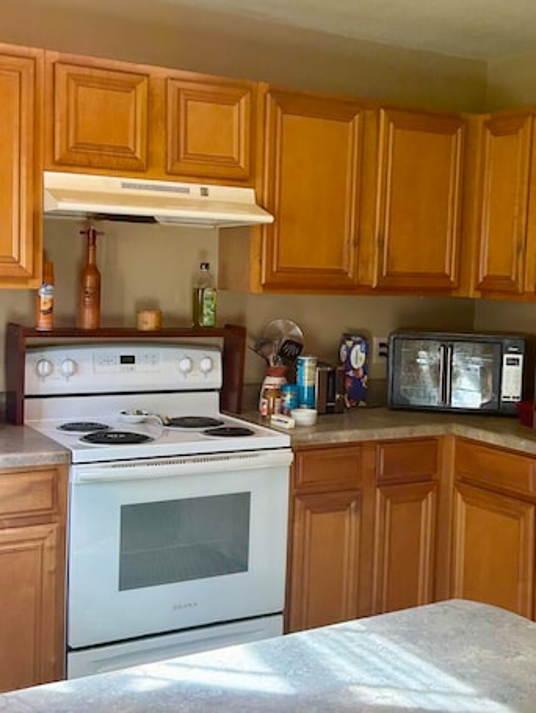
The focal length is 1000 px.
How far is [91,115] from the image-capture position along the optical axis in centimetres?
334

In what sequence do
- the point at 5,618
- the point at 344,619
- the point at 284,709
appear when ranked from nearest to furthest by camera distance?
the point at 284,709, the point at 5,618, the point at 344,619

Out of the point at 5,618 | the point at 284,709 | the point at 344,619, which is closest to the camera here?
the point at 284,709

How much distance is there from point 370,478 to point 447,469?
1.16 feet

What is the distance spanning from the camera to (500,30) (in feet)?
12.7

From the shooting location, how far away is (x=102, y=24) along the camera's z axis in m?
3.65

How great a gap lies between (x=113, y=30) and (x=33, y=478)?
5.46 ft

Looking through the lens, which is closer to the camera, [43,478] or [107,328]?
[43,478]

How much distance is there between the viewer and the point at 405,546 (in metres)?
3.79

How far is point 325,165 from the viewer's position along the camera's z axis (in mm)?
3744

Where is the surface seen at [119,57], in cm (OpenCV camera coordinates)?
(-53, -109, 369)

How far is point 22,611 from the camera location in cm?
310

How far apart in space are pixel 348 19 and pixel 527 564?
2.15 metres

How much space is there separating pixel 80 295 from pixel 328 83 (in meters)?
1.37

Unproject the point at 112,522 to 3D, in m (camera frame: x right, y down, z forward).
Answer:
(-0.48, 0.52, 3.17)

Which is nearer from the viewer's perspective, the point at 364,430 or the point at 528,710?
the point at 528,710

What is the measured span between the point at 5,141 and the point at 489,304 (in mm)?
2273

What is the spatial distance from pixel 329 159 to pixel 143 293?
0.87 meters

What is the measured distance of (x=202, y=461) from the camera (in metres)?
3.28

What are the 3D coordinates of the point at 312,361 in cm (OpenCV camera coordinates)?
(17, 2, 387)

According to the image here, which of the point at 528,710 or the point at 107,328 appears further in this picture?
the point at 107,328

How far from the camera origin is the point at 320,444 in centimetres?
353

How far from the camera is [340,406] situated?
3.97 m
